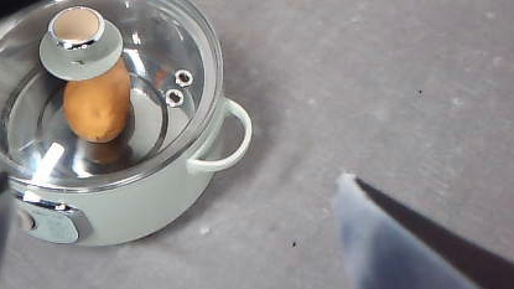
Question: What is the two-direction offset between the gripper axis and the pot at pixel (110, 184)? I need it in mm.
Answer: 50 millimetres to the left, 161 millimetres down.

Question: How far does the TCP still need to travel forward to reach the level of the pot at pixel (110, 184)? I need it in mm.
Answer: Approx. 259 millimetres.

